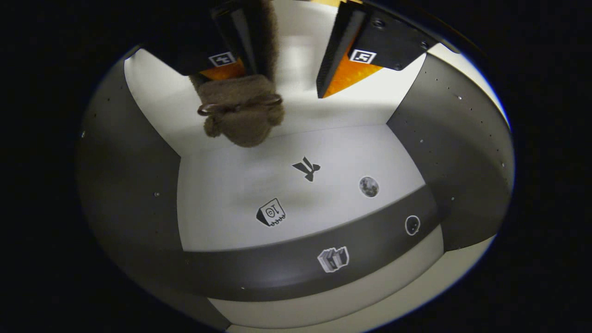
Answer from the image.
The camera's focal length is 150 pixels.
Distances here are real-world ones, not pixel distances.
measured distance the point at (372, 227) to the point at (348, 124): 0.239 m
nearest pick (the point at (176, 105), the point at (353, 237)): The point at (176, 105)
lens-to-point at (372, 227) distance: 0.198 m
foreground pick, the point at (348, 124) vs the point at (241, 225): The point at (241, 225)
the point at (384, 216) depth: 0.207 m
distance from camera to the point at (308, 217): 0.206 m
